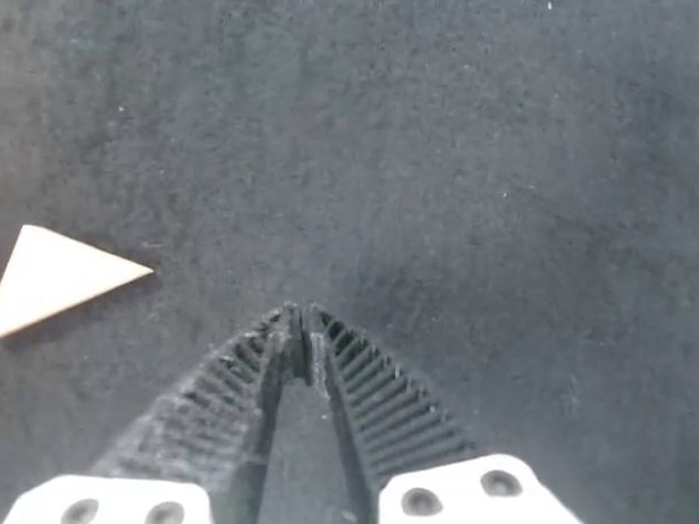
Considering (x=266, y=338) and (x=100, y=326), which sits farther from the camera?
(x=100, y=326)

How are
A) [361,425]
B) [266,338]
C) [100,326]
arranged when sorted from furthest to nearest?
[100,326] > [266,338] > [361,425]

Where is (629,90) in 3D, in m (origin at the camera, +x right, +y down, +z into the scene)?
(0.091, -0.056, 0.168)

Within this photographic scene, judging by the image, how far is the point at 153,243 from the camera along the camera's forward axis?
0.504ft

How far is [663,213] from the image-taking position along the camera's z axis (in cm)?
16.8

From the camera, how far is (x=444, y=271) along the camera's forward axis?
16.2 cm

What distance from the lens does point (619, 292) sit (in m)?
0.17

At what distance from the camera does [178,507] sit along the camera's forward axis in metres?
0.07

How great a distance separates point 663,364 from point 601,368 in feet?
0.07

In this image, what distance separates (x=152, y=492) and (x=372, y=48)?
0.455ft

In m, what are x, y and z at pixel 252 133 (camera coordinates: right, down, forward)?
(-0.030, -0.040, 0.158)

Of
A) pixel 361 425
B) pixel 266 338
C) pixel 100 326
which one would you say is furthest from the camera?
pixel 100 326

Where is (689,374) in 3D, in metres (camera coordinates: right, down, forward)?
(0.109, 0.036, 0.168)

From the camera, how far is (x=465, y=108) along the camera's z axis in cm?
16.4

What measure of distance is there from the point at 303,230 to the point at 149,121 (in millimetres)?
57

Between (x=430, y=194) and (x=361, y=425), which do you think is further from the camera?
(x=430, y=194)

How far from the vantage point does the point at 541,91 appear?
166 mm

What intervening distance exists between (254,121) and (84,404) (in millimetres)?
97

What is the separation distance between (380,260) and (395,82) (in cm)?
5.7

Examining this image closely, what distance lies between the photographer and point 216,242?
15.6 centimetres

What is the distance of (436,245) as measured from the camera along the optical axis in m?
0.16

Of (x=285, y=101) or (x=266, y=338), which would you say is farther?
(x=285, y=101)

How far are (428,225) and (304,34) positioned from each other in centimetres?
7.1
